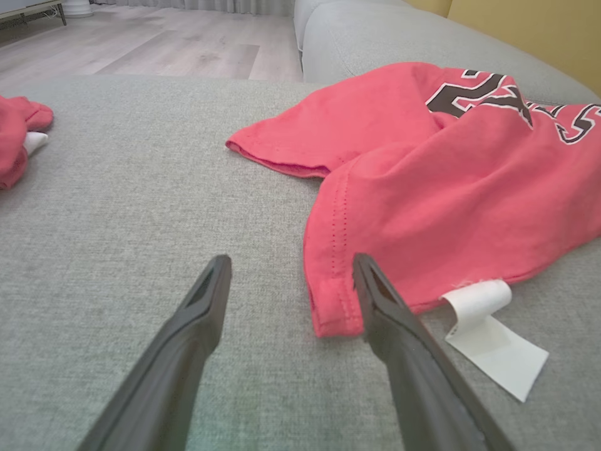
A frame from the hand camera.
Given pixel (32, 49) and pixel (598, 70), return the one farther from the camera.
pixel (32, 49)

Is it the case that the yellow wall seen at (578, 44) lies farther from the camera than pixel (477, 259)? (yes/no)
yes

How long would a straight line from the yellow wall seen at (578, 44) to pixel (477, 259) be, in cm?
approx. 93.6 cm

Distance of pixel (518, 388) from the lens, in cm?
approx. 11.4 cm

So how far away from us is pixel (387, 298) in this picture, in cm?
approx. 8.7 cm

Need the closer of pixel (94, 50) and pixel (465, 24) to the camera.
pixel (465, 24)

